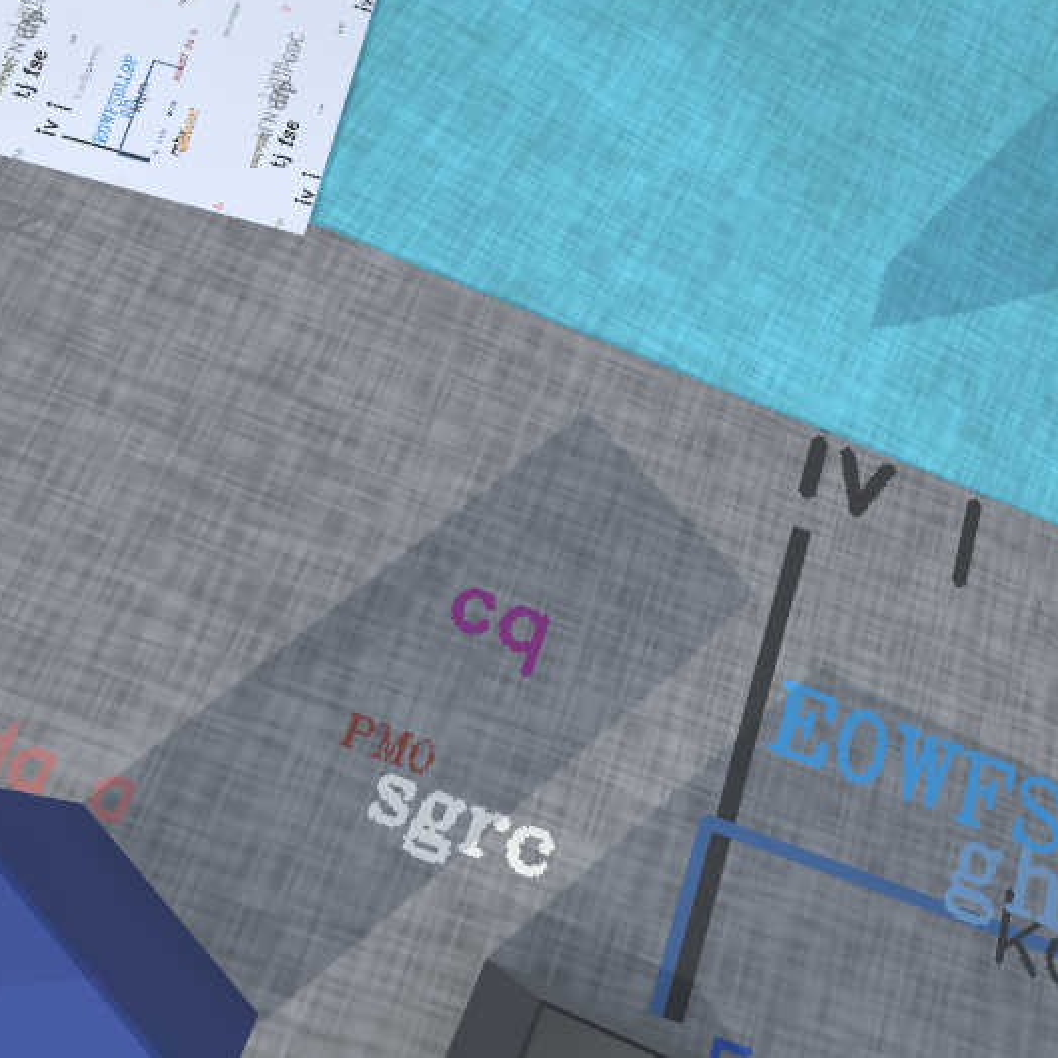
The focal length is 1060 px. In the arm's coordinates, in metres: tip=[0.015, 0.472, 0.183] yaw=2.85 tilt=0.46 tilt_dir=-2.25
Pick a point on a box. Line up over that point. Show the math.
Box: pixel (47, 932)
Going straight down, the gripper lands at: (412, 886)
Gap right in the picture ≈ -0.055 m
Gap up in the picture ≈ -0.003 m
Picture right, in the arm's axes = (cos(yaw), sin(yaw)) = (cos(2.85), sin(2.85)) = (-0.958, 0.287)
Picture up, in the arm's axes = (-sin(yaw), cos(yaw)) = (-0.287, -0.958)
Move = gap right · picture right + gap up · picture up = -0.055 · (-0.958, 0.287) + (-0.003) · (-0.287, -0.958) = (0.054, -0.013) m
New position = tip + move = (0.015, 0.472) + (0.054, -0.013) = (0.069, 0.459) m
Length of the move = √(0.054² + (-0.013)²) = 0.056 m
Already lined up (within 0.02 m)? 0.056 ≥ 0.02, so no
